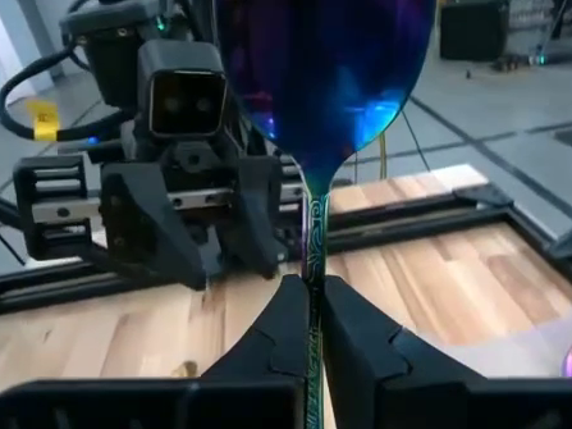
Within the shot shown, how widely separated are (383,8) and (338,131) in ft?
0.087

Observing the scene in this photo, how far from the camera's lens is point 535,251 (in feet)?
1.656

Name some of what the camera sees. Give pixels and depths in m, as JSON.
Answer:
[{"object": "iridescent blue-purple spoon", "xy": [335, 64], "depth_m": 0.089}]

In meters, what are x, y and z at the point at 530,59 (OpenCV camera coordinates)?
(2.208, -1.398, 3.785)

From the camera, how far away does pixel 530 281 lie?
1.537 ft

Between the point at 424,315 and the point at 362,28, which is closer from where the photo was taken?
the point at 362,28

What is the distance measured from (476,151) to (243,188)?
2645mm

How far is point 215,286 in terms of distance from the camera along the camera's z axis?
54.0 cm

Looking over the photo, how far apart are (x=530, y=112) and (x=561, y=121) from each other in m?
0.245

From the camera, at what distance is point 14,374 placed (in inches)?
18.03

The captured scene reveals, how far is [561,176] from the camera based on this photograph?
2.192 m

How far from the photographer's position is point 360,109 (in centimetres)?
9.4

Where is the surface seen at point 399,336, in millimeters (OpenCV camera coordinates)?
(20, 21, 72)

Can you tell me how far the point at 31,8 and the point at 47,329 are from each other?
5.934 m

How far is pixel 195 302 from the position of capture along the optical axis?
0.518m

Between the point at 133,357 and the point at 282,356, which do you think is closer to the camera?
the point at 282,356

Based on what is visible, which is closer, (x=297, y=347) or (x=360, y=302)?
(x=297, y=347)

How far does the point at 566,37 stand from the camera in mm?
3949
